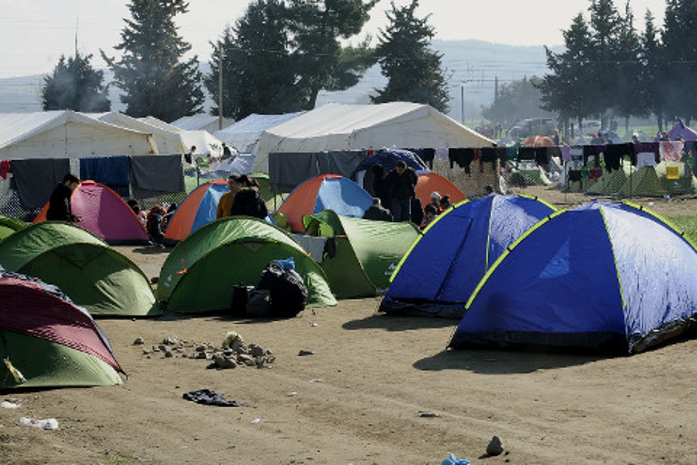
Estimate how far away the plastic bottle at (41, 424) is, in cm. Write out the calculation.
Edges: (20, 422), (59, 424)
True span ~ 32.4 cm
Apparent span = sqrt((59 - 20)**2 + (424 - 422)**2) = 39 px
Focal length ~ 1140 px
Distance = focal length * true span / apparent span = 1140 * 32.4 / 39 = 947.1 cm
